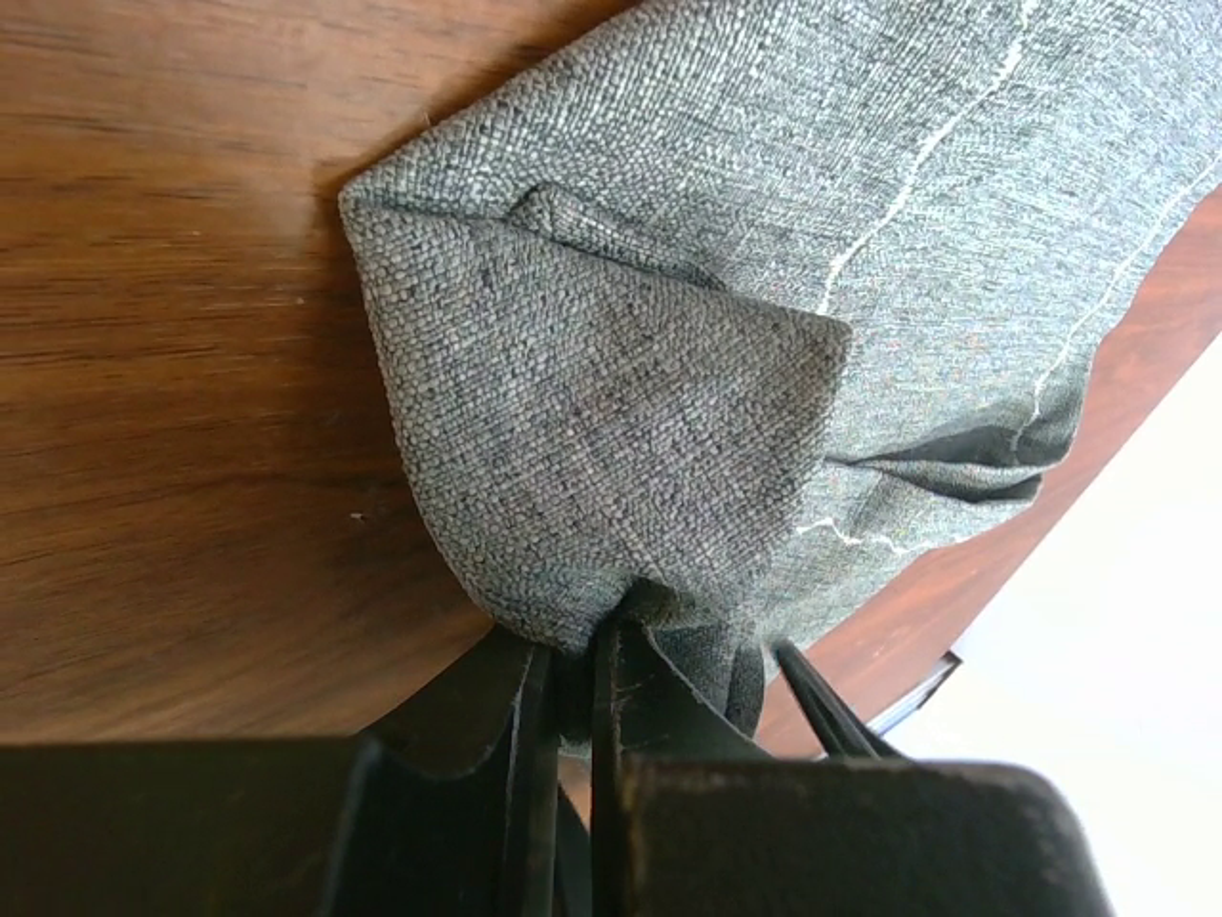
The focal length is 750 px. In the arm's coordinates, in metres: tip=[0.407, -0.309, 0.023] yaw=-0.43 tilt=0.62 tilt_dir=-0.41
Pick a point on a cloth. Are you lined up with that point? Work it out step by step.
Cloth: pixel (728, 354)
Spot straight below the gripper: (555, 553)
Gap right in the picture ≈ 0.018 m
Gap up in the picture ≈ 0.059 m
Picture right, in the arm's axes = (cos(yaw), sin(yaw)) = (cos(-0.43), sin(-0.43)) = (0.909, -0.417)
Picture up, in the arm's axes = (-sin(yaw), cos(yaw)) = (0.417, 0.909)
Move = gap right · picture right + gap up · picture up = 0.018 · (0.909, -0.417) + 0.059 · (0.417, 0.909) = (0.041, 0.046) m
New position = tip + move = (0.407, -0.309) + (0.041, 0.046) = (0.448, -0.263) m
Distance to move = √(0.041² + 0.046²) = 0.062 m
Lined up (within 0.02 m)? 0.062 ≥ 0.02, so no
